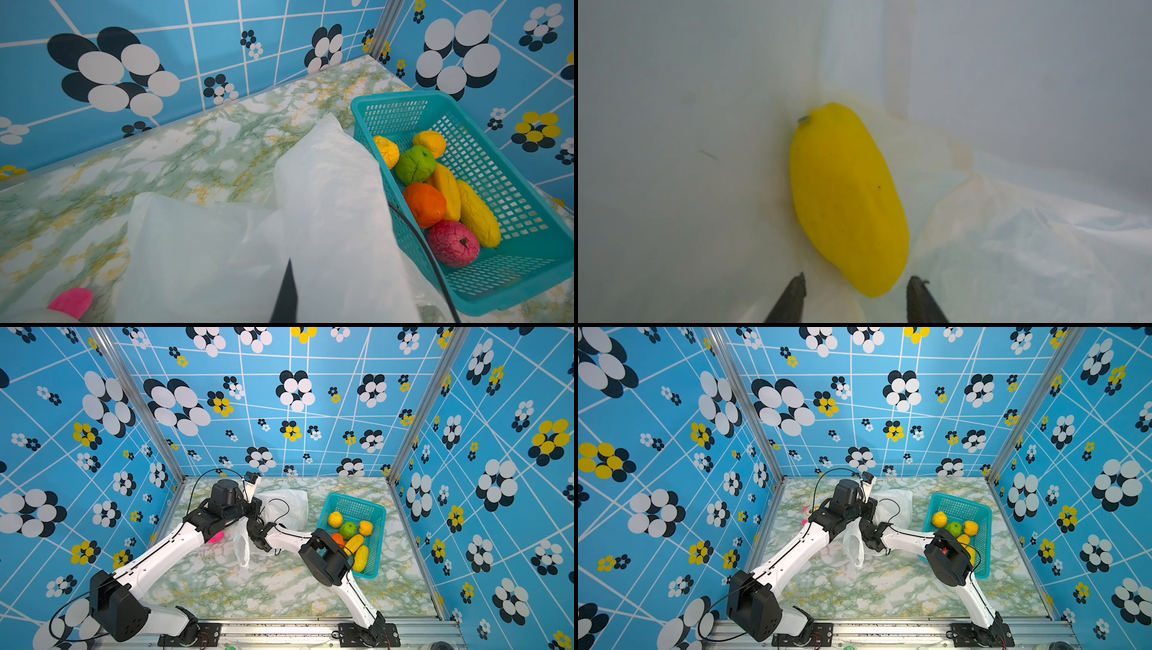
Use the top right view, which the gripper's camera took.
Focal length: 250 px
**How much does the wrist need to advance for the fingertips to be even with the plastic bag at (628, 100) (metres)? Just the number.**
0.024

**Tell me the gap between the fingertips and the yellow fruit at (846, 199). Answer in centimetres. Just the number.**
3.9

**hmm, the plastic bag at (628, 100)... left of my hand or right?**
left

